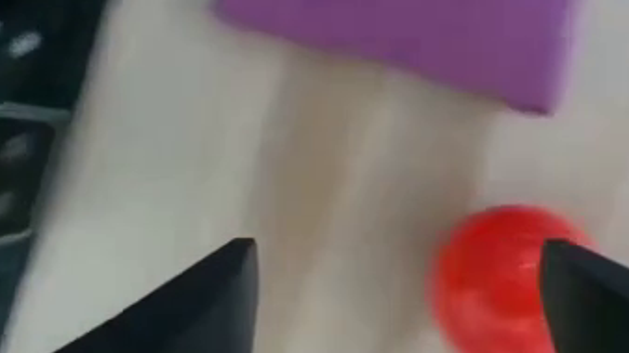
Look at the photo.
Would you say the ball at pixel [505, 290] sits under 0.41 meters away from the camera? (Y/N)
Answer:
Y.
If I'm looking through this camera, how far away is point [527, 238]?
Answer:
0.178 meters.
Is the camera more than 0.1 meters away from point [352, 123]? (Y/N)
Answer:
Y.
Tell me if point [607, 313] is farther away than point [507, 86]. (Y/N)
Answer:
N.
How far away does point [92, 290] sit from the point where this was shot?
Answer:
0.230 meters.
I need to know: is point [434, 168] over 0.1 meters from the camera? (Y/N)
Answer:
Y.
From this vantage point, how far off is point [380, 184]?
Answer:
0.217 meters.
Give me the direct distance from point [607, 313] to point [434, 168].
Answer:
0.133 meters.
